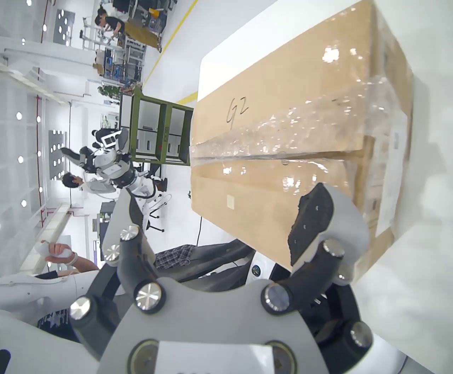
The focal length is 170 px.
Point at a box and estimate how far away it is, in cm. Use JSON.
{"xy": [324, 109], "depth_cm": 13.8}
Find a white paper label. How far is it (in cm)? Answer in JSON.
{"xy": [200, 352], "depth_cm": 4.6}
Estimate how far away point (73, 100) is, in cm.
561.5
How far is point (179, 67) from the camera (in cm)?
270.7
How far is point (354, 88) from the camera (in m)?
0.119
